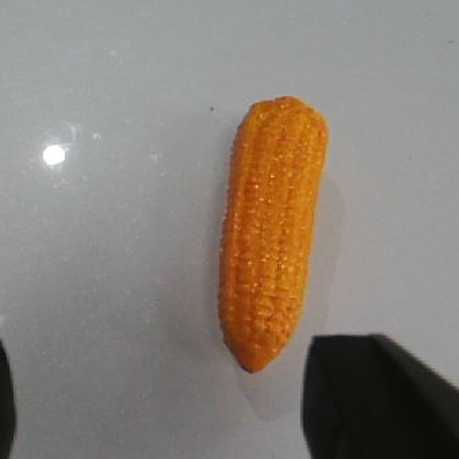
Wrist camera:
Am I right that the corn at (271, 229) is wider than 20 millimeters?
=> yes
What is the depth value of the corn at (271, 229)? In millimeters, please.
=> Approximately 303 millimeters.
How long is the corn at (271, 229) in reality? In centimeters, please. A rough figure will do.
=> Best guess, 13 centimeters.
